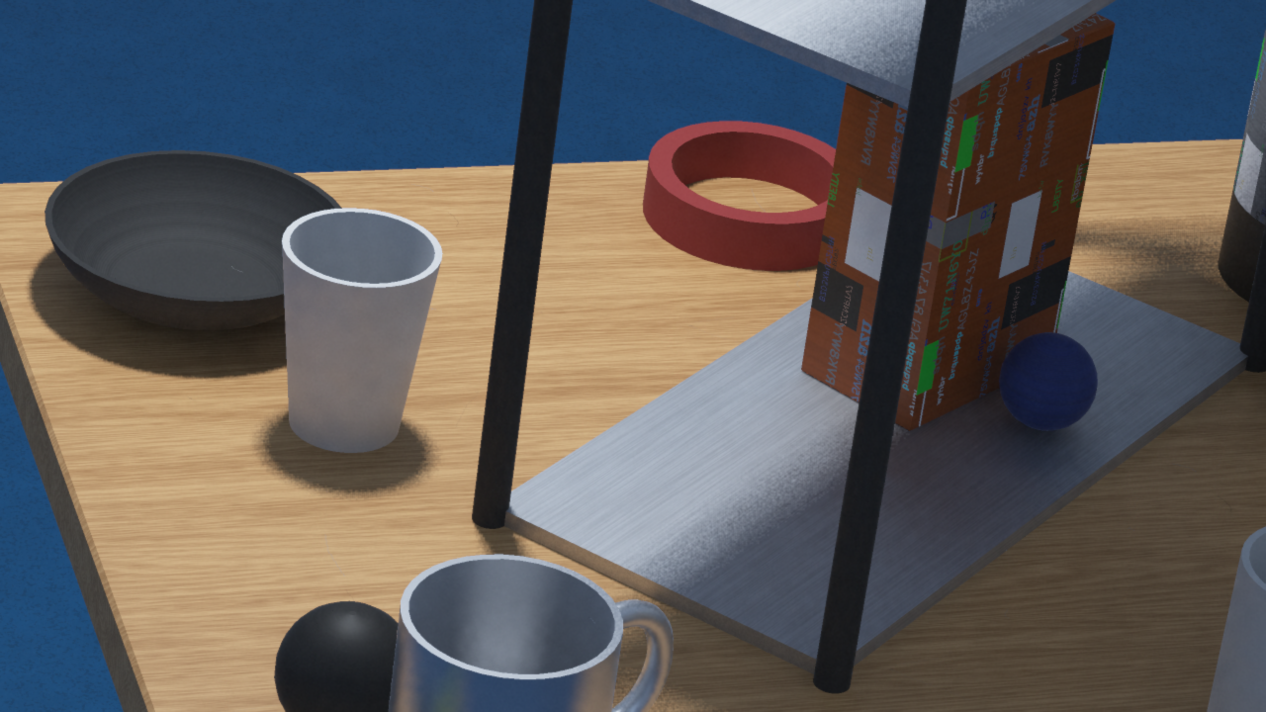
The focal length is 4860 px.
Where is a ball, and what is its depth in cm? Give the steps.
Location: (1048, 381)
Edges: (1013, 416), (1082, 347)
Size in the image = sqrt((1082 - 1013)^2 + (416 - 347)^2) = 98 px
Physical size ≈ 4.1 cm
Distance = focal length * physical size / size in the image = 4860 * 4.1 / 98 = 203.3 cm
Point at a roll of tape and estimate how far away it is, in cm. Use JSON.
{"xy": [728, 224], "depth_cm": 215.6}
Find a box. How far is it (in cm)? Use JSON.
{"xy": [973, 229], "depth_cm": 201.3}
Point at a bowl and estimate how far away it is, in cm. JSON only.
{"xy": [182, 235], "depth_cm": 211.8}
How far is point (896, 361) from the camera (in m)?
1.806
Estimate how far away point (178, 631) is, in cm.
186.3
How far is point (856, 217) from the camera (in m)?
2.028
